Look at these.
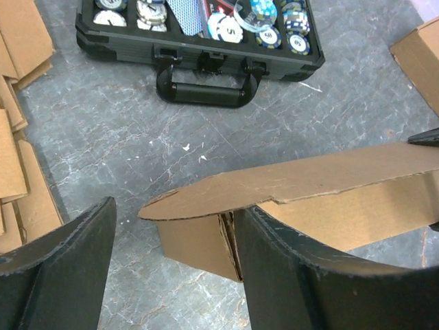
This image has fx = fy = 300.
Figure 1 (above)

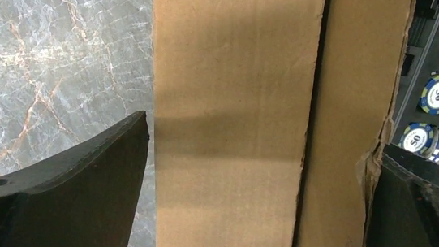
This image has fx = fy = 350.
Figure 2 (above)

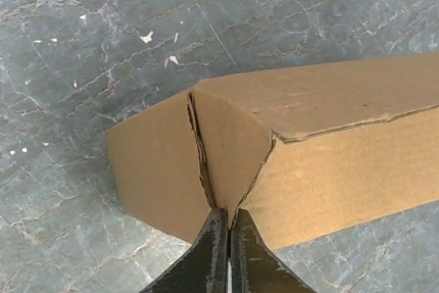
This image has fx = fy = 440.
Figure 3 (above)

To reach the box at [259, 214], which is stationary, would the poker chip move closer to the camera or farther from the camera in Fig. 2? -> closer
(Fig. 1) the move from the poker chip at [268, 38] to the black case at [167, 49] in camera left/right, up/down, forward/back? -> left: 13.3 centimeters, down: 3.4 centimeters, back: 4.6 centimeters
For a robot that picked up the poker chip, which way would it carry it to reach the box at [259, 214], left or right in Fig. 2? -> left
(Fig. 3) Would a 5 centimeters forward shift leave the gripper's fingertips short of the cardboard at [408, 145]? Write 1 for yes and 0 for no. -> 0
